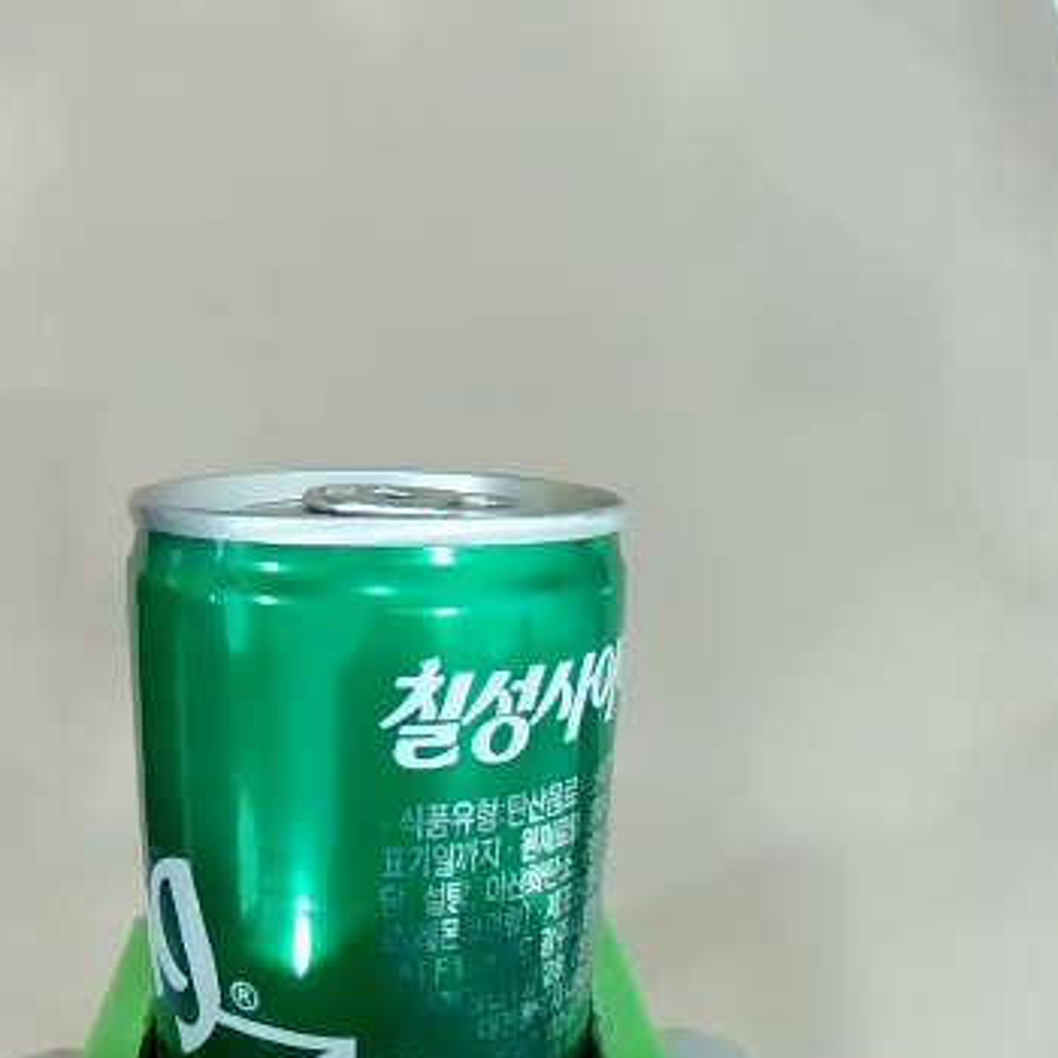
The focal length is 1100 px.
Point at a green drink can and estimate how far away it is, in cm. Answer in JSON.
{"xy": [379, 654], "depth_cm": 9.3}
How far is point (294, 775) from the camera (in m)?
0.097
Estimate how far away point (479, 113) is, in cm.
30.7
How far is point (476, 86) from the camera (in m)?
0.304
